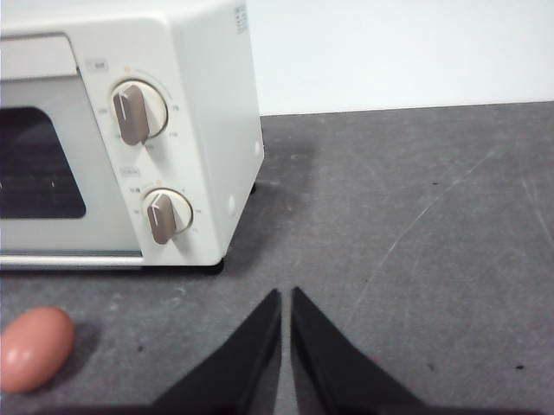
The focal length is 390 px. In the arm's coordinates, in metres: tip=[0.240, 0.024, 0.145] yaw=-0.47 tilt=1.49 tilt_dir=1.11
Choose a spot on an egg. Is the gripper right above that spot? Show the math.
Egg: pixel (37, 341)
Where the gripper would land: below the image
Error right in the image ≈ -0.167 m
Error up in the image ≈ 0.086 m
Image right, in the arm's axes = (cos(yaw), sin(yaw)) = (cos(-0.47), sin(-0.47)) = (0.892, -0.453)
Image up, in the arm's axes = (-sin(yaw), cos(yaw)) = (0.453, 0.892)
Move = error right · image right + error up · image up = -0.167 · (0.892, -0.453) + 0.086 · (0.453, 0.892) = (-0.110, 0.152) m
New position = tip + move = (0.240, 0.024) + (-0.110, 0.152) = (0.130, 0.176) m
Length of the move = √((-0.110)² + 0.152²) = 0.188 m
Lined up (within 0.02 m)? 0.188 ≥ 0.02, so no
